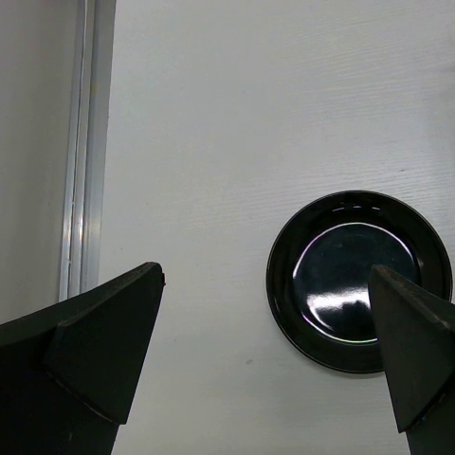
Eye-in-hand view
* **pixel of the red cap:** No red cap in view
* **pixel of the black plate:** (359, 280)
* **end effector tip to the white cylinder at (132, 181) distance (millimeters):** White cylinder not visible
